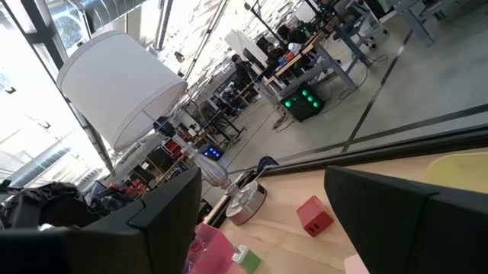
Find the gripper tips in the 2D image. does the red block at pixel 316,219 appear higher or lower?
lower

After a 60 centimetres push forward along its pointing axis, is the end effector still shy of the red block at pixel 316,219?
no

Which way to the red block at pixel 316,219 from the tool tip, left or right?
right

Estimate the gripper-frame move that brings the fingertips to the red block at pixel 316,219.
10.4 centimetres to the right; 20.7 centimetres down; 22.6 centimetres forward

